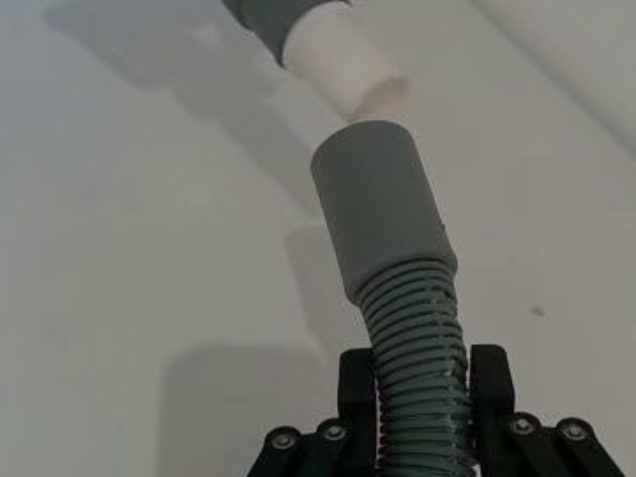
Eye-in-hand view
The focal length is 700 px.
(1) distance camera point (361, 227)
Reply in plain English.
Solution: The estimated depth of point (361, 227) from the camera is 0.172 m.
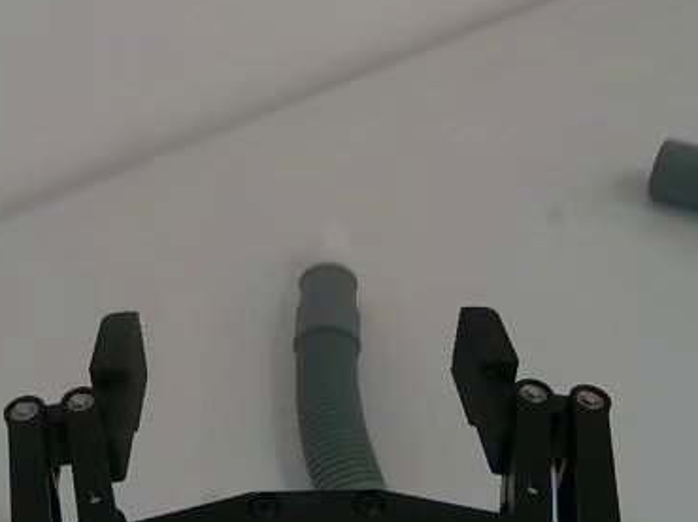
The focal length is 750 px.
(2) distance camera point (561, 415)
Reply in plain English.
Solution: The estimated depth of point (561, 415) from the camera is 0.146 m.
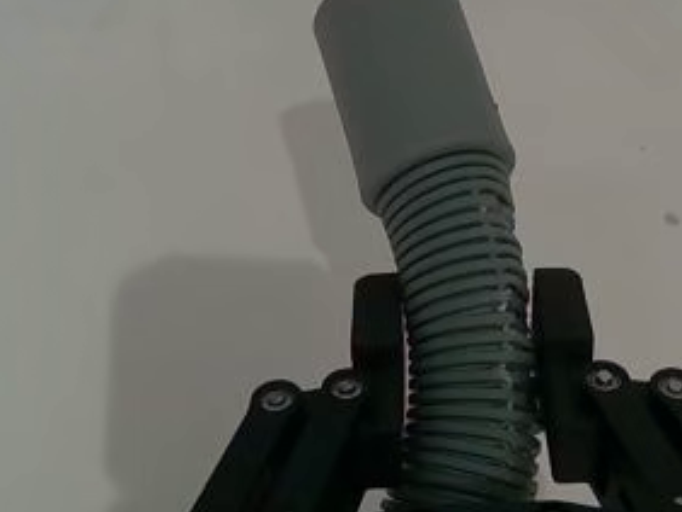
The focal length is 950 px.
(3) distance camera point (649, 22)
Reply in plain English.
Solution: The estimated depth of point (649, 22) from the camera is 0.336 m.
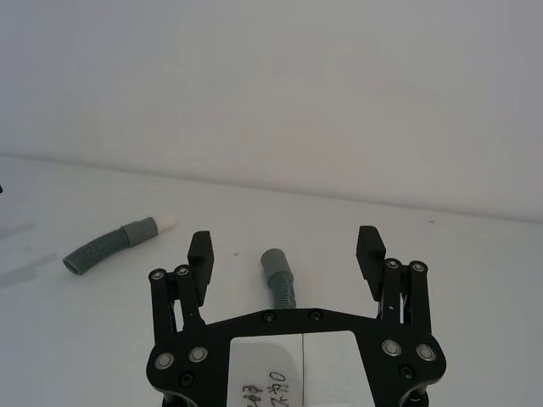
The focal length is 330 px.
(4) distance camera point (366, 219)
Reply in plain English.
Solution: The estimated depth of point (366, 219) from the camera is 0.444 m.
